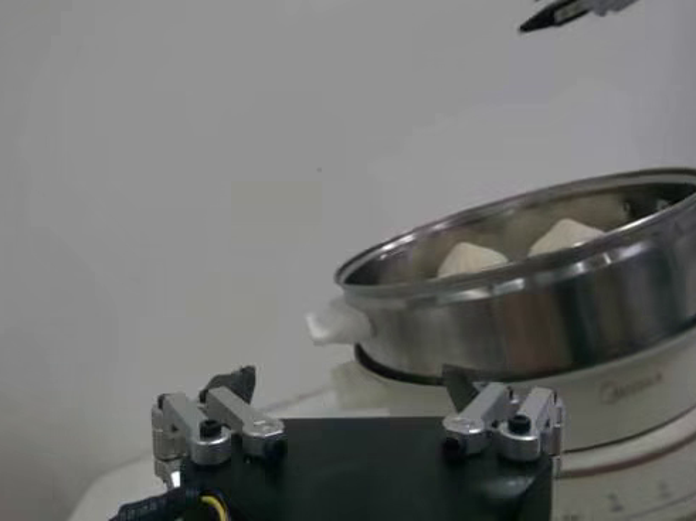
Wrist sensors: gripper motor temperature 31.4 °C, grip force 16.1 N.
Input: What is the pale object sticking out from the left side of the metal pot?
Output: It is a white handle.
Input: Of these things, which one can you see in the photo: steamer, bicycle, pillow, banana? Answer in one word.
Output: Steamer
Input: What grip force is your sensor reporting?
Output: My grip force reading is 16.1 N.
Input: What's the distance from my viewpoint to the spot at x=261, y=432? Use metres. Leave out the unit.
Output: 0.156
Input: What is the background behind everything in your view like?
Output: The background is a plain, pale grey or white wall.
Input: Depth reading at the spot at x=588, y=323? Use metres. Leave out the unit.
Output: 0.278
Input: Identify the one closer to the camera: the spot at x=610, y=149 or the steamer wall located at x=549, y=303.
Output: steamer wall located at x=549, y=303
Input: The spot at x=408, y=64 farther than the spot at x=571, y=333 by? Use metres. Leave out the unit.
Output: 0.414
